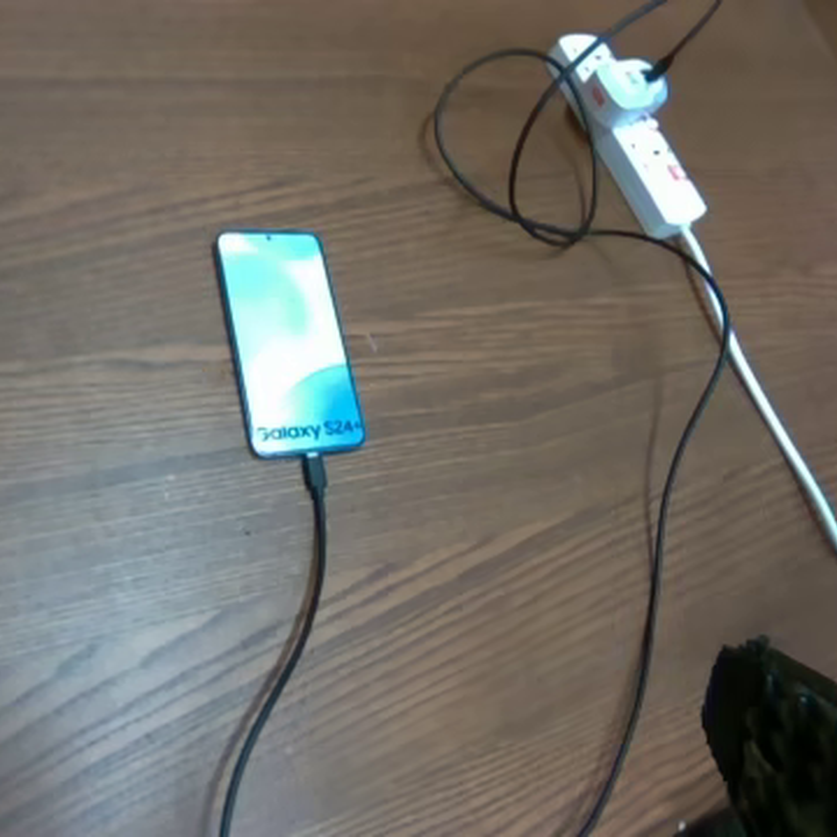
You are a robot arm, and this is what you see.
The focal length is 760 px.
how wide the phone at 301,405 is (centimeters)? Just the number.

7.5

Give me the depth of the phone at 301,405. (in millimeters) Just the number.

476

